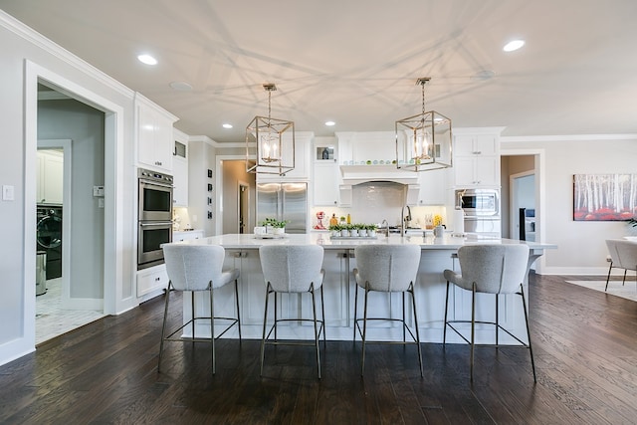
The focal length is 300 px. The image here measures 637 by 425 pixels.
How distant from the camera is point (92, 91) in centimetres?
313

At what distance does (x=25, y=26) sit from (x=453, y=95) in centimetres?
429

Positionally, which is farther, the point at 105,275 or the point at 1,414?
the point at 105,275

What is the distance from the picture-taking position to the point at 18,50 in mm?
2396

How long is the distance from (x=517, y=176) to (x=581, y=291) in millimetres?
3335

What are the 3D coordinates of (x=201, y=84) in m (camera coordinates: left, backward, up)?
(1.35, -3.43, 1.48)

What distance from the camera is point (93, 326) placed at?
3.04 m

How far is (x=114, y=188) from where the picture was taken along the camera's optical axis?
343 cm

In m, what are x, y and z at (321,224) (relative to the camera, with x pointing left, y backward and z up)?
(-0.07, -5.88, -0.24)

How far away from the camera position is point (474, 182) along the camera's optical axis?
5.30m

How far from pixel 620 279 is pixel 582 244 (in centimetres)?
76

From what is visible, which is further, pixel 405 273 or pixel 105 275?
pixel 105 275

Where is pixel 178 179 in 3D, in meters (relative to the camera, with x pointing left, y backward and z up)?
(2.46, -5.24, 0.58)

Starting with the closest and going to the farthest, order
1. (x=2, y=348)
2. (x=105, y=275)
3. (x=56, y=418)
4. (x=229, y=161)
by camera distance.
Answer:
(x=56, y=418) < (x=2, y=348) < (x=105, y=275) < (x=229, y=161)

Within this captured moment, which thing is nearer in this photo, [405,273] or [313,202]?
[405,273]

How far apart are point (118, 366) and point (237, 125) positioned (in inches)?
150

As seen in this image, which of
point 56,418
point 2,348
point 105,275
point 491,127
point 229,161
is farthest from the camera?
point 229,161

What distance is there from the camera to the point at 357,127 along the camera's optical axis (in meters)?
5.25

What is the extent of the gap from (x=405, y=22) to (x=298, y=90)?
157 centimetres

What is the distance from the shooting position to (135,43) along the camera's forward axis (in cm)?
264

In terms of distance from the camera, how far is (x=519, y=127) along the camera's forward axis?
519 cm

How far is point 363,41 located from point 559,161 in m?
5.30

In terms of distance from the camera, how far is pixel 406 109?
171 inches
